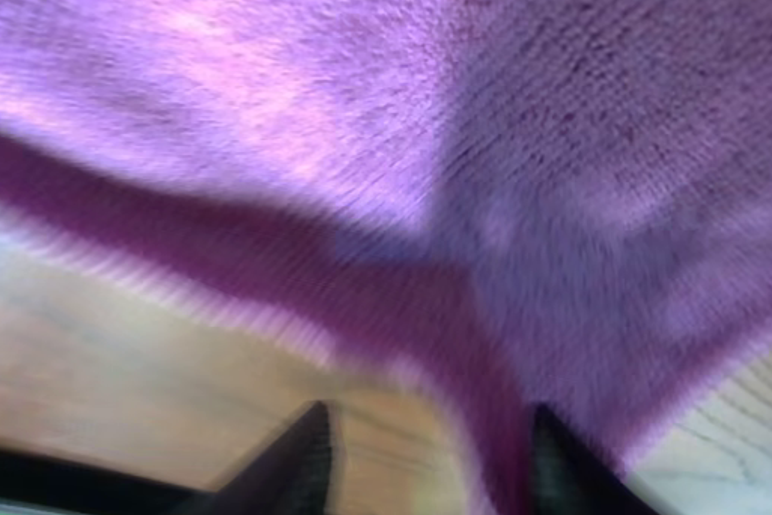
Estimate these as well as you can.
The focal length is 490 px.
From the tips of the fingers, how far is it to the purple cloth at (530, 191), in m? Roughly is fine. 0.05 m
